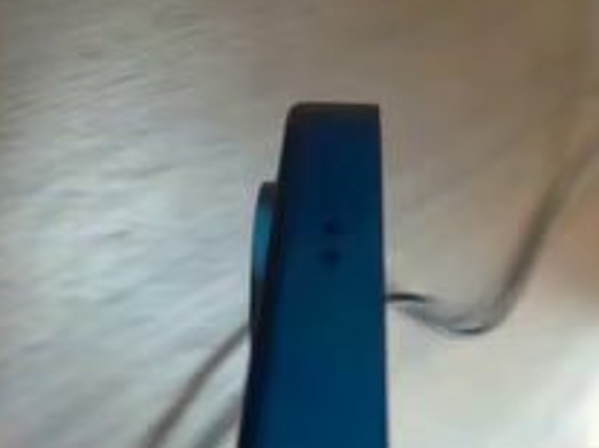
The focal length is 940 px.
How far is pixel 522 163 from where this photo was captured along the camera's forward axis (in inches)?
16.27

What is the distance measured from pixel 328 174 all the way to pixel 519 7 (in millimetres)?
288

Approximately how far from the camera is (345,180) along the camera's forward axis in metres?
0.103

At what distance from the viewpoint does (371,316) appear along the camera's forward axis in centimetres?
8.8

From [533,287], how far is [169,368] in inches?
10.17

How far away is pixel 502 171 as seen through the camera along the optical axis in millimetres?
400

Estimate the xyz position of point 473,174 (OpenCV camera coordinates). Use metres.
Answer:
(0.070, -0.020, 0.378)

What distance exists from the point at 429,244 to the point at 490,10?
0.304 ft

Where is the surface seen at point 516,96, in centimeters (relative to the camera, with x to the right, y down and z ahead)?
(9.1, -5.3, 38.8)

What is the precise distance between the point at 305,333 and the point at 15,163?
0.136 meters

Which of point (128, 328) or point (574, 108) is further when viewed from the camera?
point (574, 108)

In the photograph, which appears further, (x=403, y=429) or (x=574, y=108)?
(x=574, y=108)

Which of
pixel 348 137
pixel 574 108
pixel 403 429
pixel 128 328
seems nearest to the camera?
pixel 348 137

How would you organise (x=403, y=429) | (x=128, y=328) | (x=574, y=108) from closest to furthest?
1. (x=128, y=328)
2. (x=403, y=429)
3. (x=574, y=108)

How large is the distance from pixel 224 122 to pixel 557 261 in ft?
0.933

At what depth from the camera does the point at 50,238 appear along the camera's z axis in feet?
0.718

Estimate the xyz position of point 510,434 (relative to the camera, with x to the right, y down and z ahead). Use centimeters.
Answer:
(11.5, 11.4, 50.9)

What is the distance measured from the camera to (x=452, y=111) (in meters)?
0.349

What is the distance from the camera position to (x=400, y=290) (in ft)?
1.177

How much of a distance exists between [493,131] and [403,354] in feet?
0.321

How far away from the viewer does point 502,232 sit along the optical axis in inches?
16.47

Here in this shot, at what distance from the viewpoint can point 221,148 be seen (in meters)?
0.256
